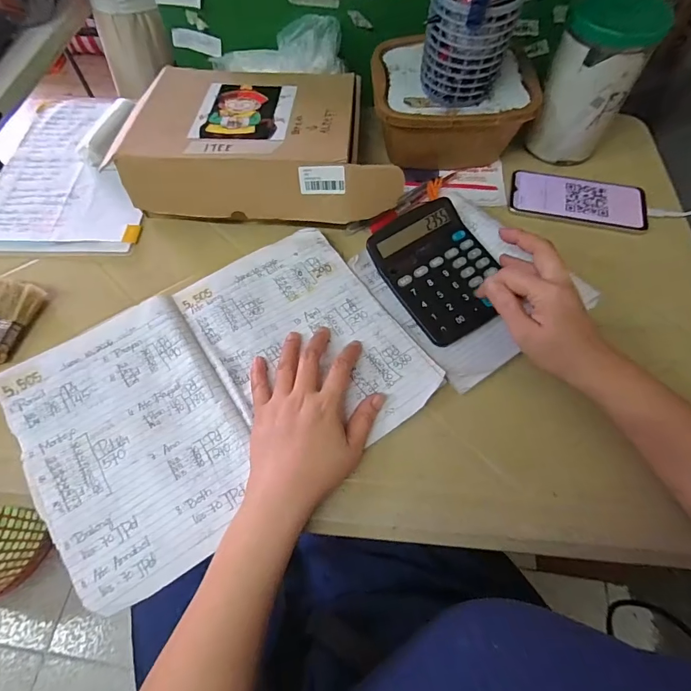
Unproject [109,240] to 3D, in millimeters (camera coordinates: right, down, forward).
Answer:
(-290, -128, 495)

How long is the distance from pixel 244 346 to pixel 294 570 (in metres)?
0.30

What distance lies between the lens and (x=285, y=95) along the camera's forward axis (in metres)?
0.51

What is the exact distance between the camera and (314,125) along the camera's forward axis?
0.47 meters

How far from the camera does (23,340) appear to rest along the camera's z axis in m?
0.44

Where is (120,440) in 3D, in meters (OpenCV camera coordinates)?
(-0.211, 0.089, 0.383)

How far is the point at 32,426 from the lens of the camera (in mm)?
382

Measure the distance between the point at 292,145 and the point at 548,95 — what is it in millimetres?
321

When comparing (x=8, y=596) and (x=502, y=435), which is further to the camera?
(x=8, y=596)

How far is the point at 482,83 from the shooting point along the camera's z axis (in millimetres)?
452

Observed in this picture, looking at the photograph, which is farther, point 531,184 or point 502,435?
point 531,184

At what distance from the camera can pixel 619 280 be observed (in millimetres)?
520

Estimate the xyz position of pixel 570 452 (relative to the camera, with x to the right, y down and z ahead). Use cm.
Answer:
(20.1, 9.6, 37.6)

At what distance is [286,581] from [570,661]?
14.26 inches

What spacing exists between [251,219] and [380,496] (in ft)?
1.10

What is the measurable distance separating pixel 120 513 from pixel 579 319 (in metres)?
0.44

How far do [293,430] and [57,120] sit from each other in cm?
61.8

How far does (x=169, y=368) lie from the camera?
1.336ft

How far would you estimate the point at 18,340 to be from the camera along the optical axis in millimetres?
434

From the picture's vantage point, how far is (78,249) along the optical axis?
48.4 centimetres

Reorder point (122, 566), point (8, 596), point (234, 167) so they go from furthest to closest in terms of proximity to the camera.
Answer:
point (8, 596) > point (234, 167) > point (122, 566)

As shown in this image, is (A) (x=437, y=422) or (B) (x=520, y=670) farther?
(A) (x=437, y=422)

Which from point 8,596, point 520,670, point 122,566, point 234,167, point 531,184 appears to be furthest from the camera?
point 8,596
